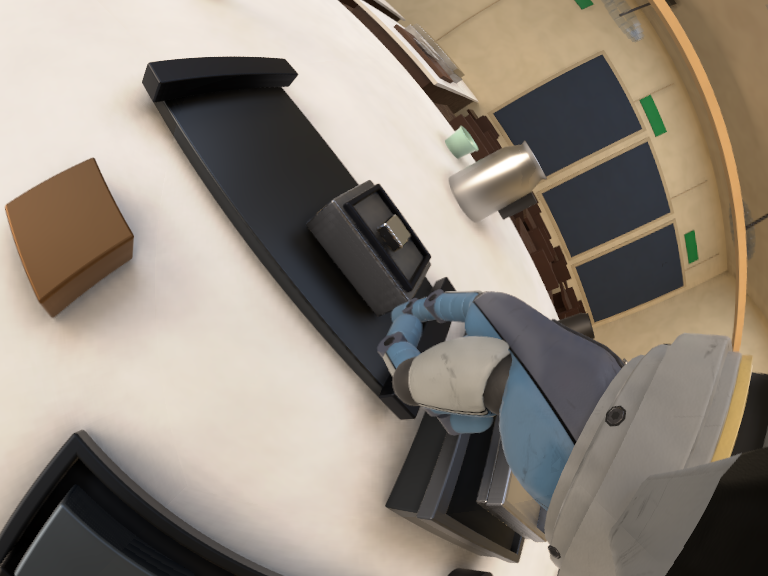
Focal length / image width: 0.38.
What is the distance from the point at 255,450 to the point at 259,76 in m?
0.29

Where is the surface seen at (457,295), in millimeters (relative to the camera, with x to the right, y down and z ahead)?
(35, 4, 135)

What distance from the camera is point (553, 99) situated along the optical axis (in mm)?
2983

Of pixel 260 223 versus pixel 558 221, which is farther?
pixel 558 221

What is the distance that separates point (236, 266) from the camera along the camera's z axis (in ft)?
0.56

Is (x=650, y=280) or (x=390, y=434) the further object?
(x=650, y=280)

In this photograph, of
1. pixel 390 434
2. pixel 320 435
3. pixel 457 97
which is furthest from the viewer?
pixel 457 97

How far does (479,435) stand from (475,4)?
193.37 inches

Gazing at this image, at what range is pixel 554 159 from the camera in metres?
3.46

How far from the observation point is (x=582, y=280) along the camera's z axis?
4.22 m

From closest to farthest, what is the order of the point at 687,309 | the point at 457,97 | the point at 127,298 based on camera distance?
the point at 127,298 → the point at 457,97 → the point at 687,309

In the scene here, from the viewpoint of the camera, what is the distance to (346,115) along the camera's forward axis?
343 millimetres

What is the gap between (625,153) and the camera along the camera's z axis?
2878mm

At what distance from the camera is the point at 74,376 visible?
77 millimetres

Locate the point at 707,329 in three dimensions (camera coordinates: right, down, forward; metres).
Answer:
(5.072, 0.651, 2.492)

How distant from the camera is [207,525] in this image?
9.6cm

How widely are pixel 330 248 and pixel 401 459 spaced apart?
176 millimetres

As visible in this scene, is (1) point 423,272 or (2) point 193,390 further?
(1) point 423,272

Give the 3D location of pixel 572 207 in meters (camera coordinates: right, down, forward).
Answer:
(2.882, -1.231, 3.704)

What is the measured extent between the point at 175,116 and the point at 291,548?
295 mm

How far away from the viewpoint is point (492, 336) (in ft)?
0.29

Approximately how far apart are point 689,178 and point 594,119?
1.92 metres

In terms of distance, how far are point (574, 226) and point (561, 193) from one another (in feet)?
1.90
